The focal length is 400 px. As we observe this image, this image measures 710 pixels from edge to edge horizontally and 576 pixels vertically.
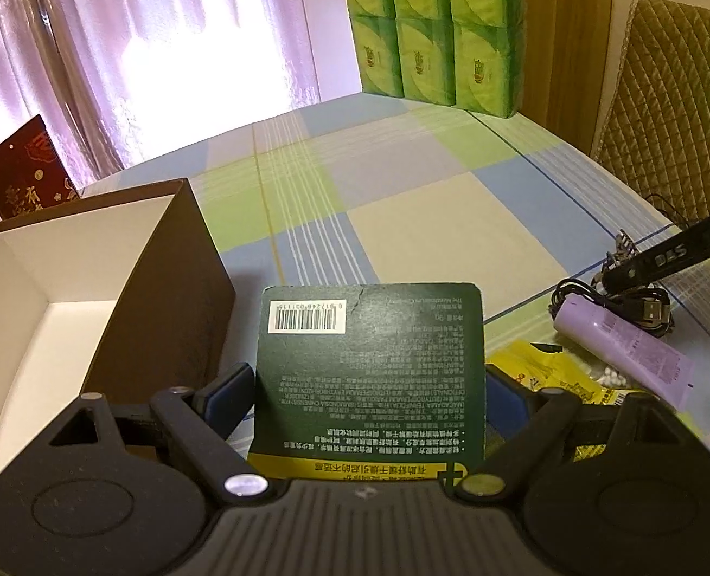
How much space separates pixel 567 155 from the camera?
424mm

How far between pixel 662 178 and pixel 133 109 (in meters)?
1.58

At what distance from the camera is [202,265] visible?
0.900 feet

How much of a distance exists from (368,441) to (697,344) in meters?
0.29

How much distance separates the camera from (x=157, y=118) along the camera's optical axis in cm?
123.5

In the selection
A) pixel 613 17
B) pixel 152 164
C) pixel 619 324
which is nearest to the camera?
pixel 619 324

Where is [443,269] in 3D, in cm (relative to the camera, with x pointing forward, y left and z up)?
(32.9, -7.3, 1.6)

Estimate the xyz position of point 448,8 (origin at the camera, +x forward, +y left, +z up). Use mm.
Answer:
(419, -119, 359)

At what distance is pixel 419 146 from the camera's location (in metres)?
0.46

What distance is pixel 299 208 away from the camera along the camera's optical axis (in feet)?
1.34

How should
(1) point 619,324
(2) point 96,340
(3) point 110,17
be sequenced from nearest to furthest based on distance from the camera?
1. (1) point 619,324
2. (2) point 96,340
3. (3) point 110,17

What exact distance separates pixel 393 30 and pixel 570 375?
1.655 ft

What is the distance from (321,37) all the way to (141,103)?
66.6cm

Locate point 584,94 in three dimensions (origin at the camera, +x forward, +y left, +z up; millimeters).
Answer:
(776, -554, 462)

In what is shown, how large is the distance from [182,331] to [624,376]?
0.932ft

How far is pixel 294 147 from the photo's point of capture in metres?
0.50

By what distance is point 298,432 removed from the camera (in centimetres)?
14.3

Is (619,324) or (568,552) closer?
(568,552)

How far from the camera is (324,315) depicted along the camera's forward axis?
0.15m

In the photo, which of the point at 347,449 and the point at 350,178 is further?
the point at 350,178

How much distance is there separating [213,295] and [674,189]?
34.05 inches

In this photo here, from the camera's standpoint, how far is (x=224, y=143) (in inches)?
21.25
